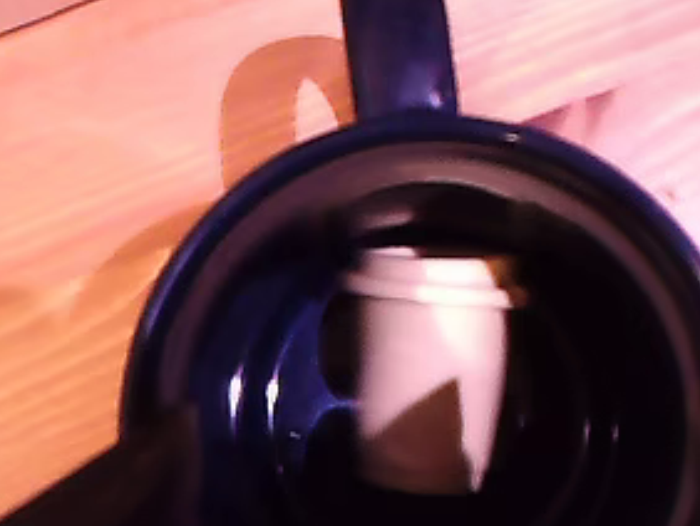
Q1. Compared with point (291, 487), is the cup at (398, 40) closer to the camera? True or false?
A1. True.

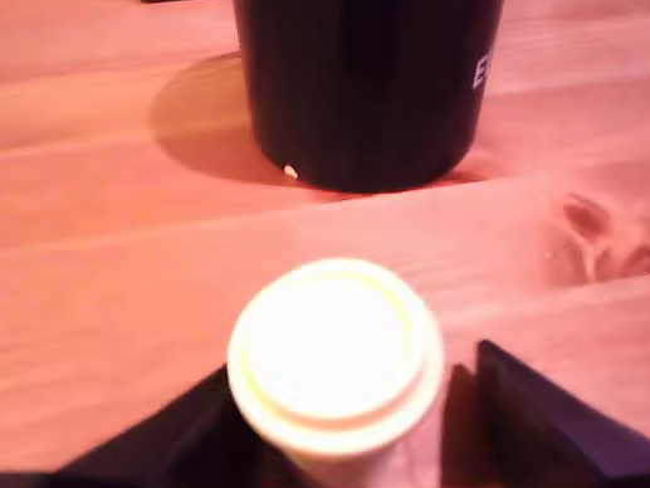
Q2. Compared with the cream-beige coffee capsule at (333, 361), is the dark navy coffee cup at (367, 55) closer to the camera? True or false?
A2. False.

